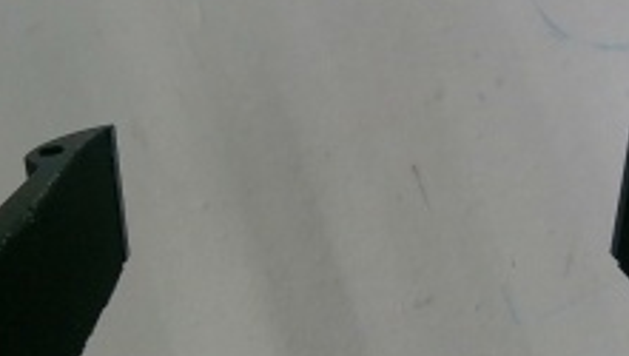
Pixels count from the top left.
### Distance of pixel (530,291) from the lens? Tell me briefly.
About 21.7 cm from the camera.

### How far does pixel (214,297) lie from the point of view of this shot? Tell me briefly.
Roughly 20.5 cm.

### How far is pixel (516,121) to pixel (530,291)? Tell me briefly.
Approximately 5.9 cm.

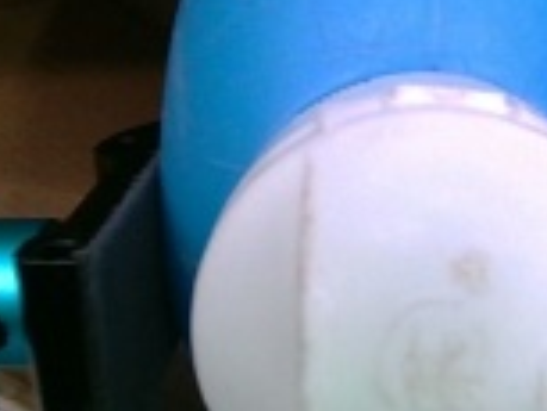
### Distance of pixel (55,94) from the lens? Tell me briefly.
About 16.3 cm from the camera.

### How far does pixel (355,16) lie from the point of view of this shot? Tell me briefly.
Roughly 7.1 cm.

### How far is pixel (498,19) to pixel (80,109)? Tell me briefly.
Approximately 11.1 cm.

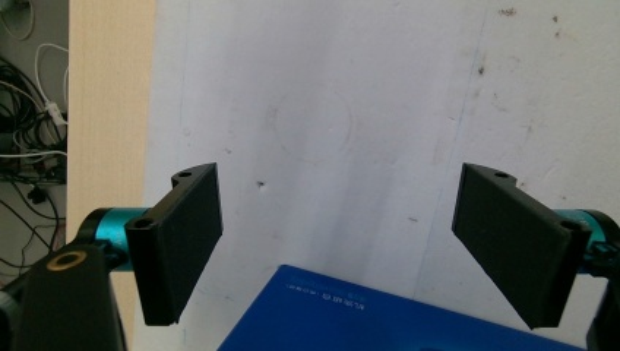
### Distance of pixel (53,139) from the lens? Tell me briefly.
About 102.6 cm from the camera.

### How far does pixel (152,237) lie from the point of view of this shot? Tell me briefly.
Roughly 6.8 cm.

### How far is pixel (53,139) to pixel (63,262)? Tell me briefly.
Approximately 124.9 cm.

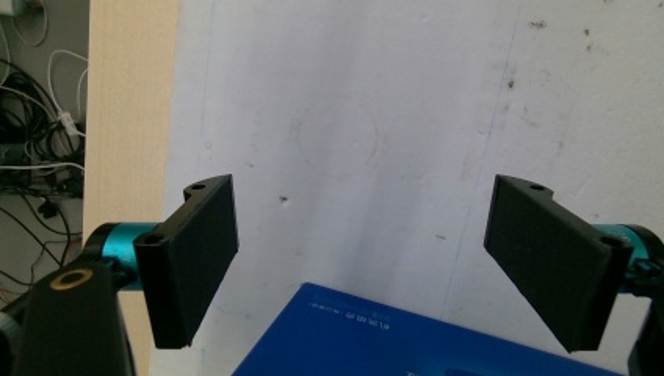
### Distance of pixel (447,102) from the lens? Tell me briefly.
About 19.2 cm from the camera.

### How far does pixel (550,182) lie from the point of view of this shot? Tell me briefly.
Roughly 18.6 cm.

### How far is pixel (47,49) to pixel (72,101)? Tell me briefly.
Approximately 16.7 cm.

